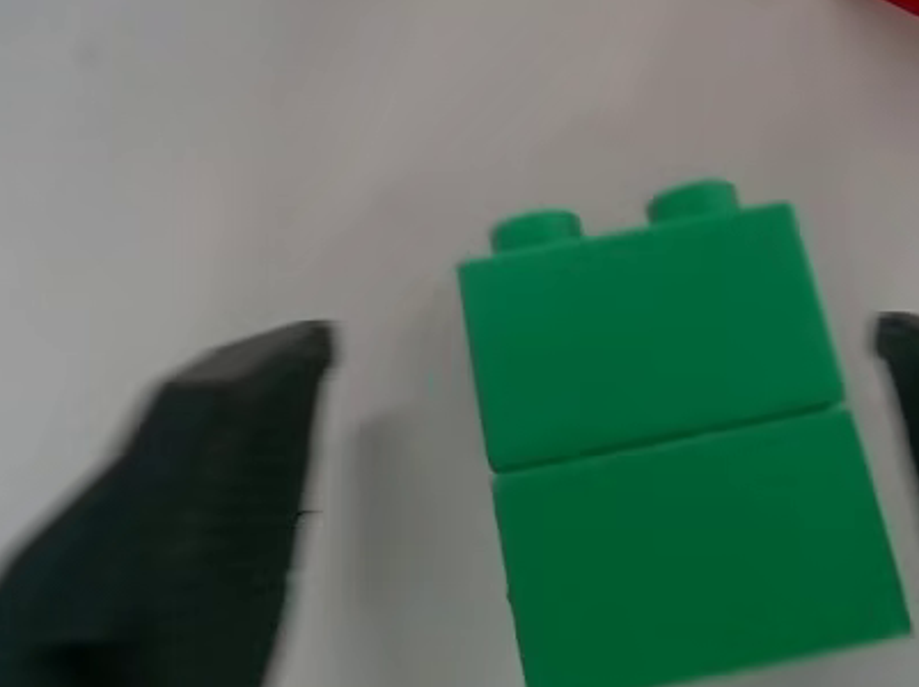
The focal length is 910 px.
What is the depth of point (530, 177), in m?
0.118
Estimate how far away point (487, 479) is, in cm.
9.5
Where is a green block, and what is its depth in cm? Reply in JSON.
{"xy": [674, 328], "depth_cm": 8.8}
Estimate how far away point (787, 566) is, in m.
0.081
